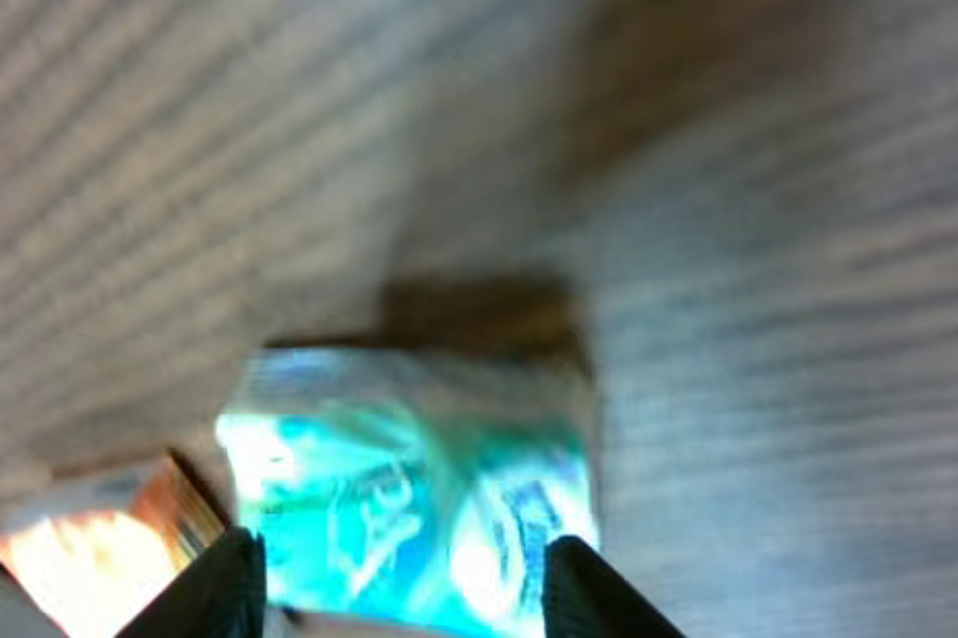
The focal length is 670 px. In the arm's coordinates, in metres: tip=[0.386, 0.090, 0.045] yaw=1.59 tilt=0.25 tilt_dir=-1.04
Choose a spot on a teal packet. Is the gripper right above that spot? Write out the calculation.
Teal packet: pixel (410, 454)
Where the gripper would land: (465, 397)
Offset right in the picture ≈ -0.008 m
Offset up in the picture ≈ -0.010 m
Picture right, in the arm's axes = (cos(yaw), sin(yaw)) = (cos(1.59), sin(1.59)) = (-0.019, 1.000)
Picture up, in the arm's axes = (-sin(yaw), cos(yaw)) = (-1.000, -0.019)
Move = offset right × picture right + offset up × picture up = -0.008 × (-0.019, 1.000) + (-0.010) × (-1.000, -0.019) = (0.010, -0.008) m
Target = tip + move = (0.386, 0.090) + (0.010, -0.008) = (0.396, 0.082) m
Length of the move = √(0.010² + (-0.008)²) = 0.013 m
Lined up (within 0.02 m)? 0.013 < 0.02, so yes
